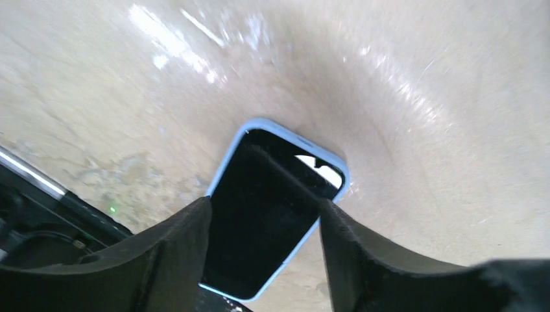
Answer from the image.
**If I'm looking through this camera, how far away is the spot at pixel (191,86)? In cm, please. A rough figure will do.**
16

**Tell me whether the spot at pixel (284,48) is closer to the camera than the spot at pixel (338,278).**
No.

**what is distance of the spot at pixel (438,36) to the camera
In cm, please. A rough figure will do.**
14

**depth from camera for the spot at pixel (111,195)
In cm, please. A rough figure will do.**
20

